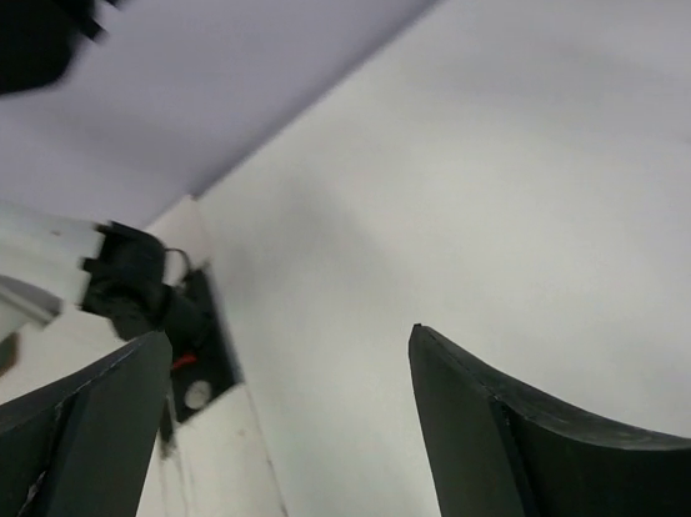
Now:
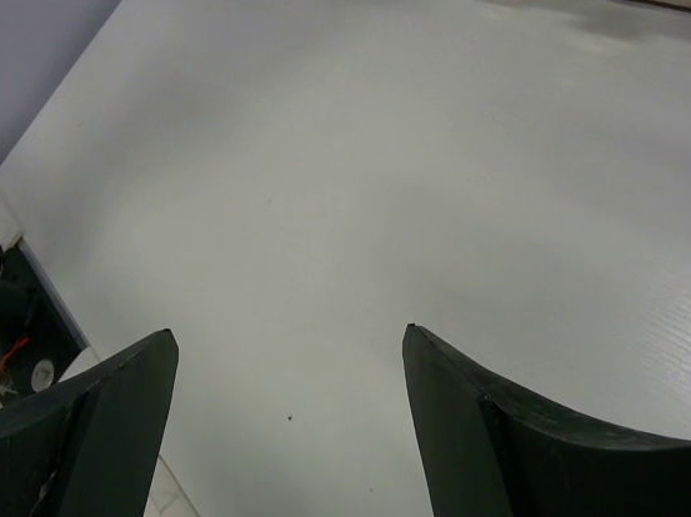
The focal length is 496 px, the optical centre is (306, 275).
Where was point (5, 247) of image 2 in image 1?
[194, 268]
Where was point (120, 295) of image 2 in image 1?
[283, 342]
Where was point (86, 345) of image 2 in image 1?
[241, 380]
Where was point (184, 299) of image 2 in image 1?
[343, 365]
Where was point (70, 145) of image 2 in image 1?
[269, 192]
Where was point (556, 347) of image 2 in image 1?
out of view
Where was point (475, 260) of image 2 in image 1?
hidden
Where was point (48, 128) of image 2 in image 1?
[253, 171]
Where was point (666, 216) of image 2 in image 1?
out of view
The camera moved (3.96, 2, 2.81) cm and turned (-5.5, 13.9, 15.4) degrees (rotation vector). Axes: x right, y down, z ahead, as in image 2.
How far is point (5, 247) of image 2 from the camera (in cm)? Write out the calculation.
In image 1: (194, 268)
Lens distortion: small
With the camera's turn undone = (194, 268) rotated by (5.5, -13.9, -15.4) degrees = (54, 268)
Shift in x = 54 - 5 = 49 px
Pixels from centre = 54 - 306 = -252 px
Depth = (focal length * move right - pixels from centre * move ahead) / shift = (496 * 3.96 - (-252) * 2.81) / 49 = (1964.16 - (-708.12)) / 49 = 2672.28 / 49 = 54.5 cm
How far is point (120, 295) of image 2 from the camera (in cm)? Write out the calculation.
In image 1: (283, 342)
Lens distortion: small
With the camera's turn undone = (283, 342) rotated by (5.5, -13.9, -15.4) degrees = (174, 316)
Shift in x = 174 - 120 = 54 px
Pixels from centre = 174 - 306 = -132 px
Depth = (focal length * move right - pixels from centre * move ahead) / shift = (496 * 3.96 - (-132) * 2.81) / 54 = (1964.16 - (-370.92)) / 54 = 2335.08 / 54 = 43.2 cm
